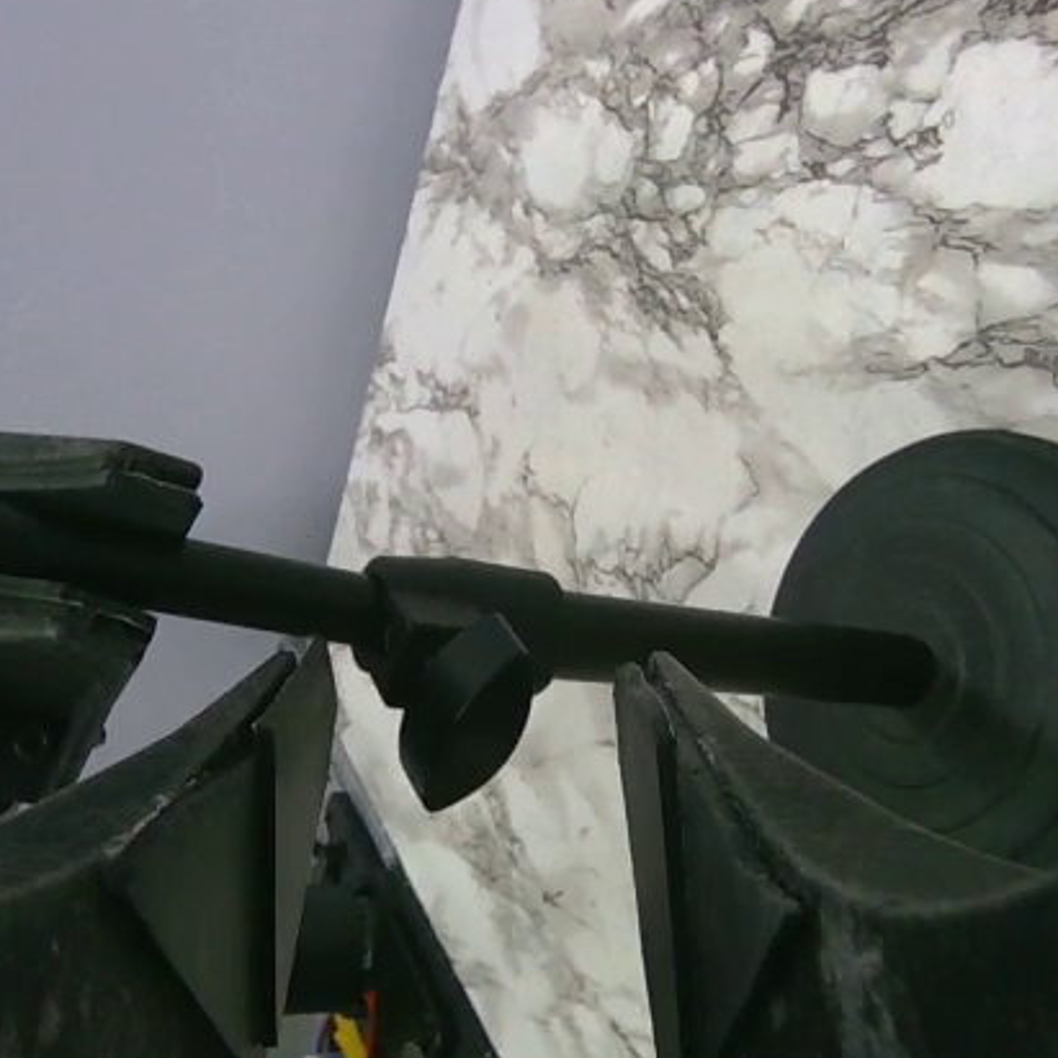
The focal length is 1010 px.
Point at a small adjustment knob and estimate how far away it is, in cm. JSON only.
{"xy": [459, 696], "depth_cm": 13.9}
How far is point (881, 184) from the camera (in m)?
0.28
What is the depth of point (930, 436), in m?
0.25
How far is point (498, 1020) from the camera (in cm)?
40.5
